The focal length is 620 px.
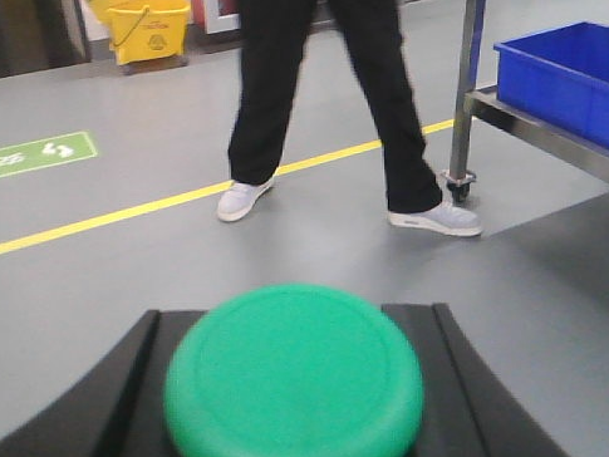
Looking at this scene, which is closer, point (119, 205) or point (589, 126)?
point (589, 126)

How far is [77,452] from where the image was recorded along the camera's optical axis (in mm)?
79

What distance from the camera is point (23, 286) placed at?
1701mm

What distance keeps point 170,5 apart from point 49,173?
53.08 inches

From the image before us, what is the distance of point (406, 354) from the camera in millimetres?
92

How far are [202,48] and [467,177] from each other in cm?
192.6

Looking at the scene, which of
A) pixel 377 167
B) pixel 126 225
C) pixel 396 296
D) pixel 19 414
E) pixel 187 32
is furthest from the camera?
pixel 187 32

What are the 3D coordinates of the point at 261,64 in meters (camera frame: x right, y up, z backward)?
(-0.114, 0.434, -1.618)

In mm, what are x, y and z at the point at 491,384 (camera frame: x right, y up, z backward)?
(29, -24, -100)

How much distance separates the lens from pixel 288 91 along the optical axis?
1.682 m

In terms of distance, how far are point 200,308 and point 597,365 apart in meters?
0.936

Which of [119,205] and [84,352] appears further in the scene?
[119,205]

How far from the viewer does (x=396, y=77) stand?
1.576 meters

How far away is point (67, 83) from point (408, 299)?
2.164 metres

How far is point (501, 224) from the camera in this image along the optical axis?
186.7 cm

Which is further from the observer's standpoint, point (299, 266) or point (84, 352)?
point (299, 266)

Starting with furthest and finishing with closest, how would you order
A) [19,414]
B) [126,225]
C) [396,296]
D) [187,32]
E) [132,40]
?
[187,32] → [132,40] → [126,225] → [396,296] → [19,414]

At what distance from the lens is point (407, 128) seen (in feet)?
5.438

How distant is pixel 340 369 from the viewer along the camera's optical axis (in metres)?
0.091

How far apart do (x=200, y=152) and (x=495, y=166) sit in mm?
1065

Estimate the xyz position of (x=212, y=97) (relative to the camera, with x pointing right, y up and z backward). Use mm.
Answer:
(-411, 587, -2740)

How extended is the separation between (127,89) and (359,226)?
1544 millimetres

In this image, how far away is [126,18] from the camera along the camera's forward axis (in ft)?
9.505
